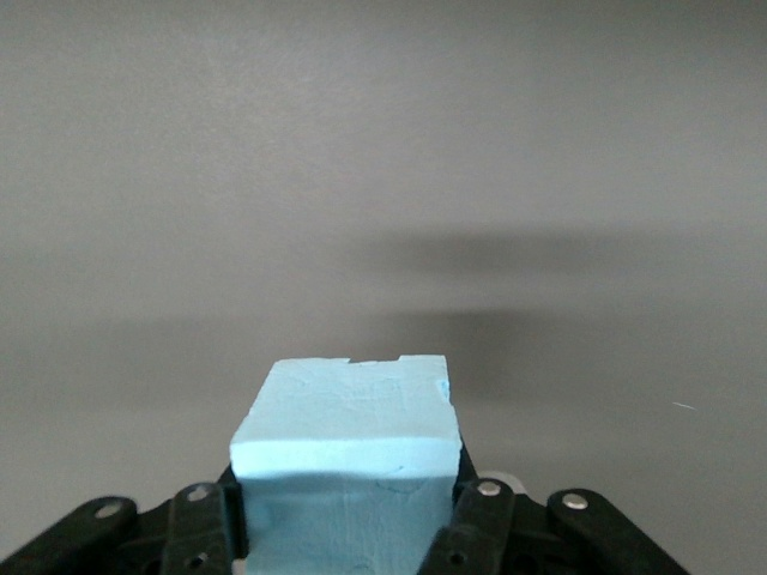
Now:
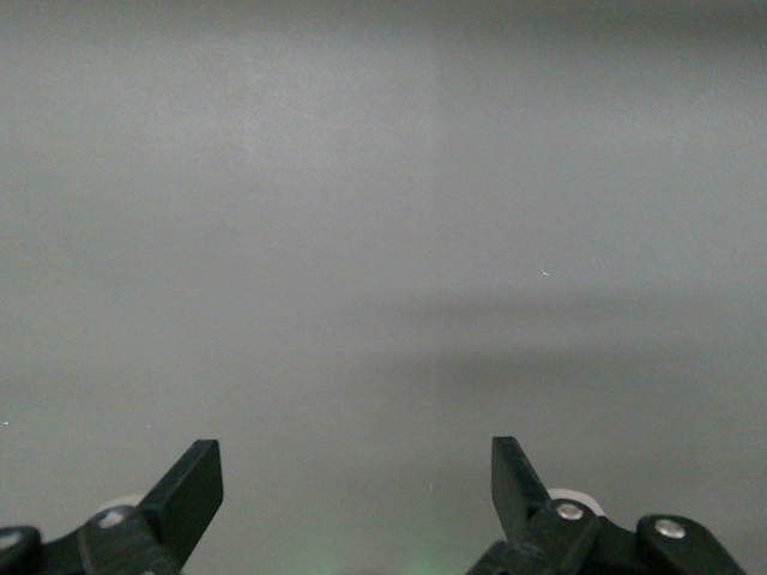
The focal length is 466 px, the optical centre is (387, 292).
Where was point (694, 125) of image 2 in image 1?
out of view
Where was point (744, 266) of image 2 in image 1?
out of view
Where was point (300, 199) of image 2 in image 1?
[293, 287]
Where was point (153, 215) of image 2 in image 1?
[63, 306]
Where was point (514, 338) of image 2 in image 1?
[618, 494]
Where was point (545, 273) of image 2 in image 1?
[677, 405]
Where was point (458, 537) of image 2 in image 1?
out of view
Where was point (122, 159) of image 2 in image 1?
[6, 220]
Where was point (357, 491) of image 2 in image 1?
out of view
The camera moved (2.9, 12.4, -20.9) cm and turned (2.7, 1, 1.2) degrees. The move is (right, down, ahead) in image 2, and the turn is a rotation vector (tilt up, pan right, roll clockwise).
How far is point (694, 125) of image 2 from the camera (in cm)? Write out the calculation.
Match in image 1: out of view, so can't triangulate
Depth by eye ≈ 53.4 cm
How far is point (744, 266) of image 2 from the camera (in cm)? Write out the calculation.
Match in image 1: out of view, so can't triangulate
Depth by eye ≈ 57.1 cm
